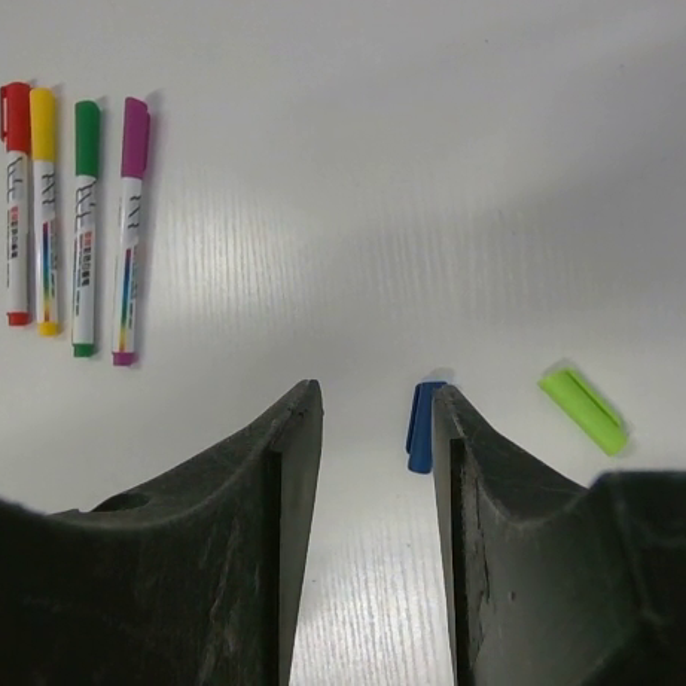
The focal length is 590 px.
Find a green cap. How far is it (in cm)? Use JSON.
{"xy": [582, 409], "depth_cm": 23.9}
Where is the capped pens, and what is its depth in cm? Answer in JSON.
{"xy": [87, 225], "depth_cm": 31.7}
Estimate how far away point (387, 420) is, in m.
0.270
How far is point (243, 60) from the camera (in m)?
0.301
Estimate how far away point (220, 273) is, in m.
0.299
